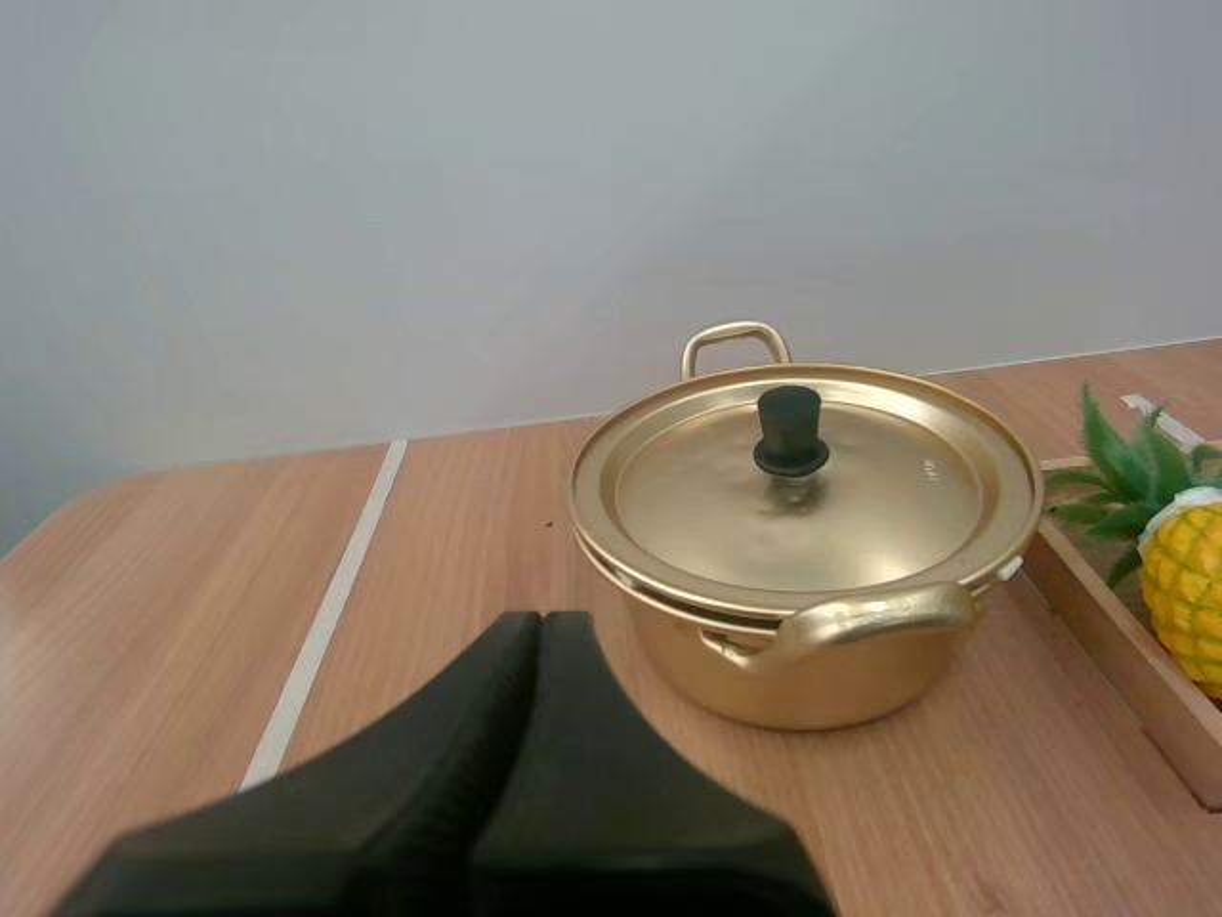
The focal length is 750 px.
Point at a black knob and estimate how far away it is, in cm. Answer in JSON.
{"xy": [791, 449], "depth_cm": 26.9}
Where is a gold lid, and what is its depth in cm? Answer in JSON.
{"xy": [927, 491], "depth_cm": 25.8}
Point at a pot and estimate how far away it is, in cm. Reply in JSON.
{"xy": [799, 526], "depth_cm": 25.0}
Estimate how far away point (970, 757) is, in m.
0.25
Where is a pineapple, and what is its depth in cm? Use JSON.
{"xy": [1148, 495], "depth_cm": 27.3}
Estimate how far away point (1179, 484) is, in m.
0.27
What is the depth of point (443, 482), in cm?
44.5
